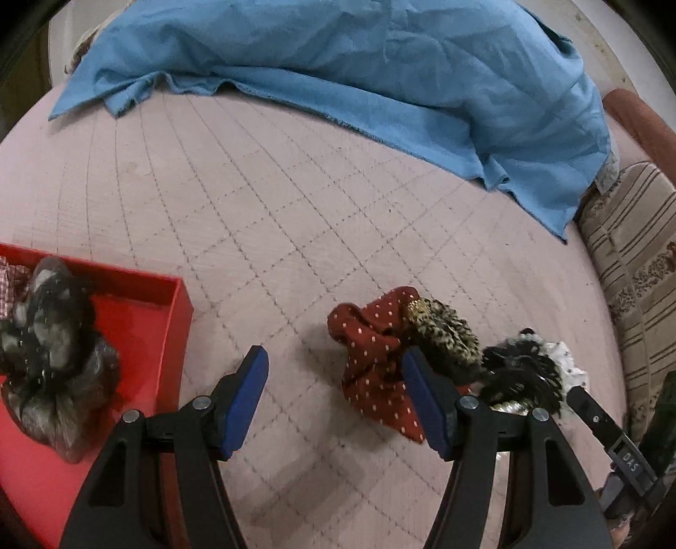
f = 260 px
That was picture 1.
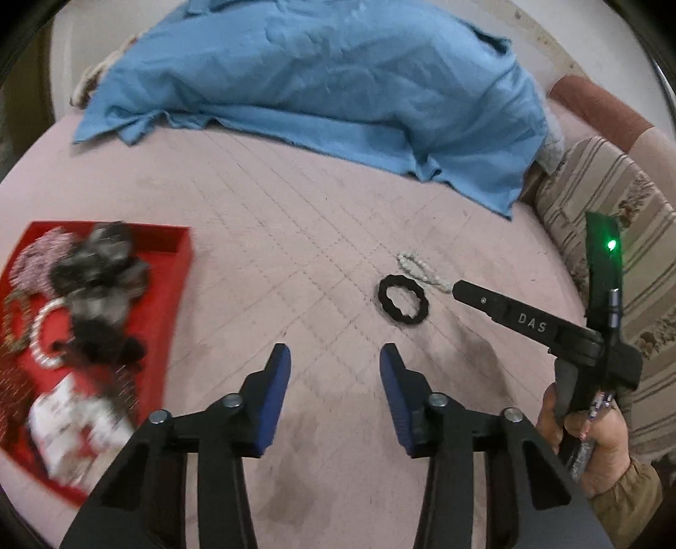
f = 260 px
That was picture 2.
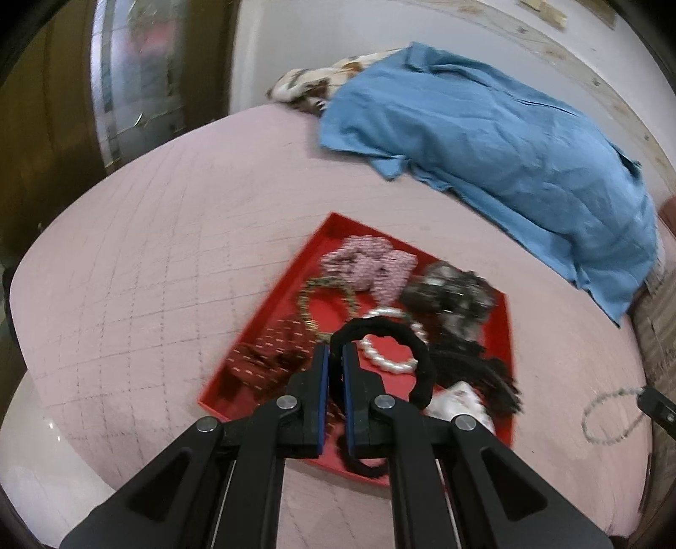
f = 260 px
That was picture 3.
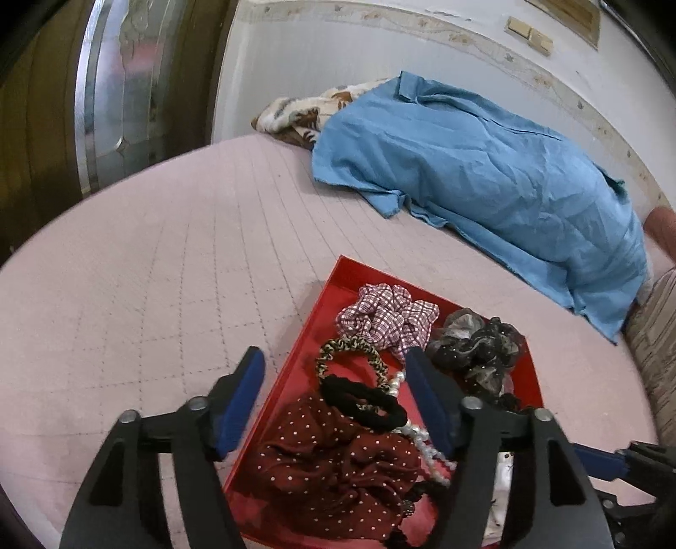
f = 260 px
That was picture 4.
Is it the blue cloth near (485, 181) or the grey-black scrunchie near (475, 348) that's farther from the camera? blue cloth
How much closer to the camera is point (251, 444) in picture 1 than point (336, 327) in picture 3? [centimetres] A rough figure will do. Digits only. 12
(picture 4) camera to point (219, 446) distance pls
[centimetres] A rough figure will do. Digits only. 6
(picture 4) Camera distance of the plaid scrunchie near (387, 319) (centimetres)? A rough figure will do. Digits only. 20
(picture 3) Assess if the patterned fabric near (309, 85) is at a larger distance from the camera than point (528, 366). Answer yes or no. Yes.
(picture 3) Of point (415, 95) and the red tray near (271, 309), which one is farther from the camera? point (415, 95)
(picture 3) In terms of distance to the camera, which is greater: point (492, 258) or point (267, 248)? point (492, 258)
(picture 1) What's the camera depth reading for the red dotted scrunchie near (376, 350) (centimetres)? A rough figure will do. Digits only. 12
